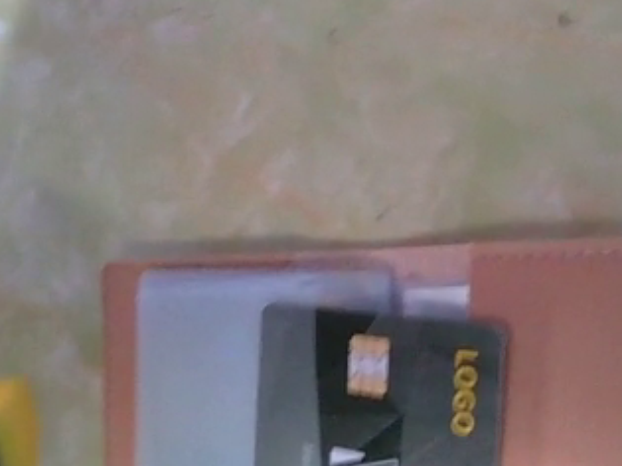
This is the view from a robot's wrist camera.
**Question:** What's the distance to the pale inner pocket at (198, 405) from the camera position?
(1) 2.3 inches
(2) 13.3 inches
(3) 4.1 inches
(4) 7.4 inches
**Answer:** (4) 7.4 inches

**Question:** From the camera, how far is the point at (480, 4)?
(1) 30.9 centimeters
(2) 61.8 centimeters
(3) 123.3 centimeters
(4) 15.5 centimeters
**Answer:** (4) 15.5 centimeters

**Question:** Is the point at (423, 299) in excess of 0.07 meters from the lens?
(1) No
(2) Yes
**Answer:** (2) Yes

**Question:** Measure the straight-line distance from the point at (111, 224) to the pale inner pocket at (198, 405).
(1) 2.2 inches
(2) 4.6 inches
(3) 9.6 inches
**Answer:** (1) 2.2 inches

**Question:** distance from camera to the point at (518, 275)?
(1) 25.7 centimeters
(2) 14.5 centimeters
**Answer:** (2) 14.5 centimeters

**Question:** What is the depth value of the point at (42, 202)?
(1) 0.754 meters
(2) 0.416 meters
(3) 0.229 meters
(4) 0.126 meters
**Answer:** (3) 0.229 meters

